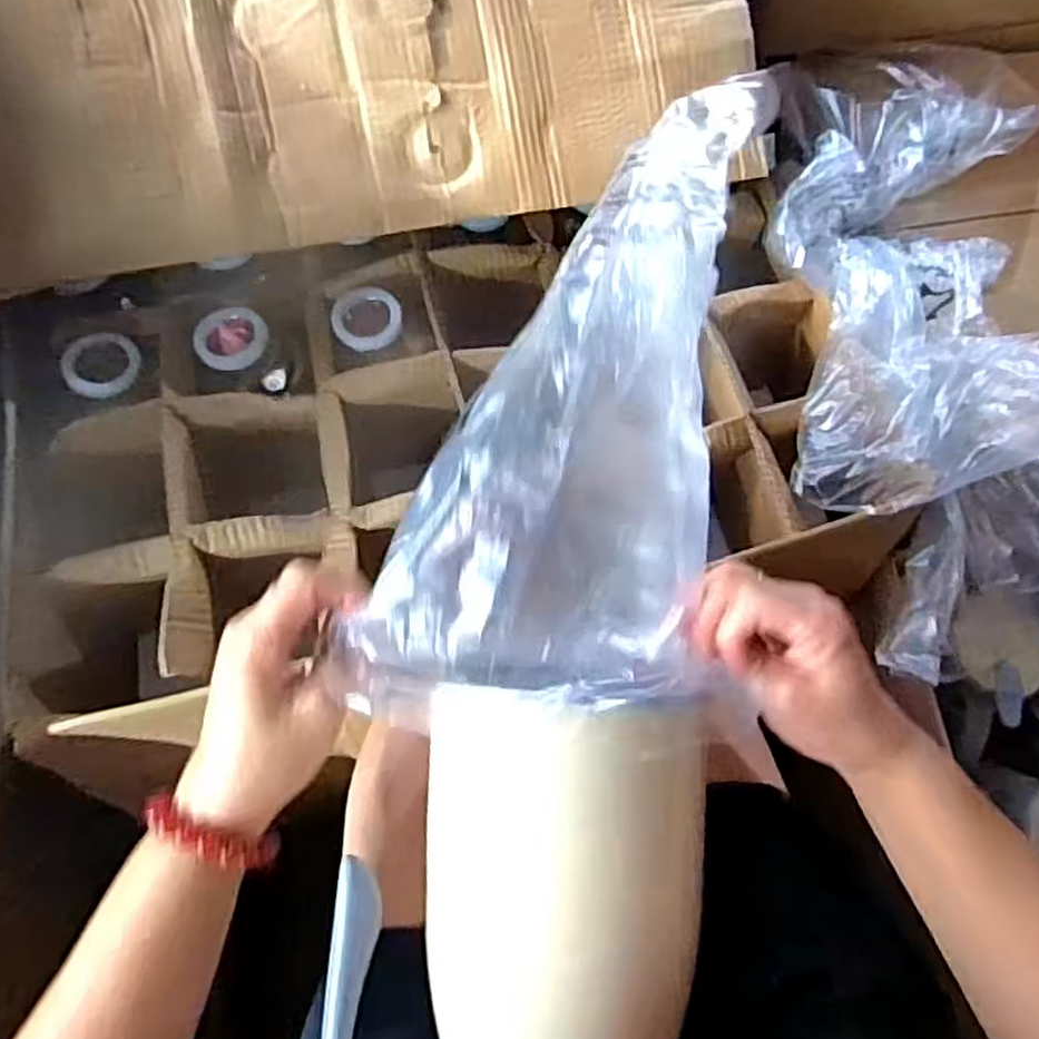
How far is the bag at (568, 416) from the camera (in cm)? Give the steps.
Endpoints: (680, 99), (605, 707)
Actual size ≈ 30.5 cm
Size in the image = √((680 − 605)² + (707 − 99)²) = 613 px
Focal length ≈ 810 px
Distance from the camera = focal length × actual size ÷ size in the image = 810 × 30.5 ÷ 613 = 40.3 cm
